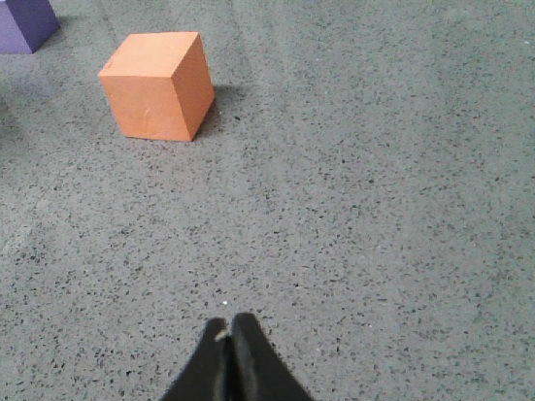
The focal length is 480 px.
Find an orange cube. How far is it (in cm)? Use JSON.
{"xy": [155, 80], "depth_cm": 34.1}
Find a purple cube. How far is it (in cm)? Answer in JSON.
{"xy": [15, 26], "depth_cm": 51.0}
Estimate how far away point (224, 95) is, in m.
0.413
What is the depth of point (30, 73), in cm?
50.2
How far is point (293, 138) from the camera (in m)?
0.359
